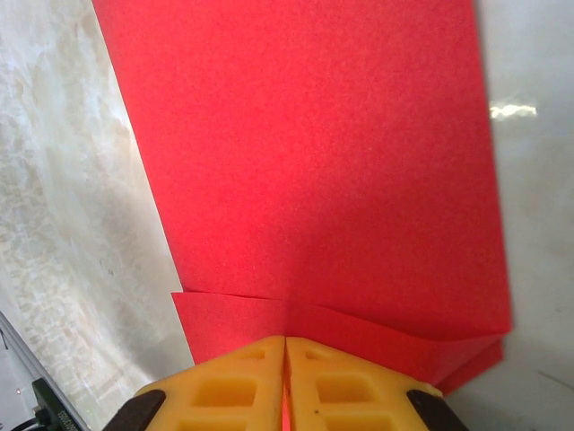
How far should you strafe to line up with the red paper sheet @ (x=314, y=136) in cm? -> right: 0.5
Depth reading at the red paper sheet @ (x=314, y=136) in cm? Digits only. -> 7.1
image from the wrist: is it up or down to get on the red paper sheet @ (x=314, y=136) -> up
